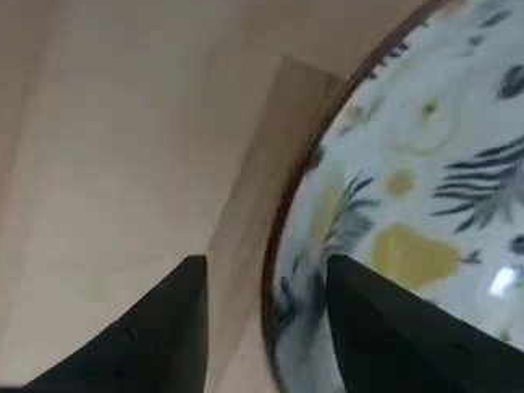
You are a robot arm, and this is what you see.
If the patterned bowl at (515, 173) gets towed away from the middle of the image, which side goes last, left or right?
left
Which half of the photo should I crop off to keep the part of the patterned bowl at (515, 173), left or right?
left
